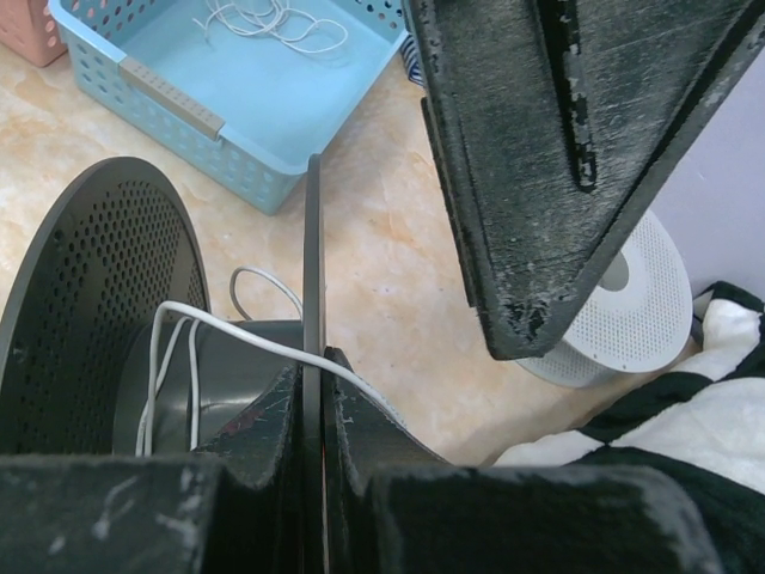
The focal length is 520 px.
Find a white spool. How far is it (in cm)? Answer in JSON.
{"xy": [625, 337], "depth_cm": 43.5}
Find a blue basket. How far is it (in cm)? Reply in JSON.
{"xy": [242, 102], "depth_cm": 46.8}
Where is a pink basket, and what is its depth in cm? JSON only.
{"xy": [28, 30], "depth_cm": 37.7}
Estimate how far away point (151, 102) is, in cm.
37.8
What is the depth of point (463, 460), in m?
0.416
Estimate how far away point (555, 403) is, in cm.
46.8
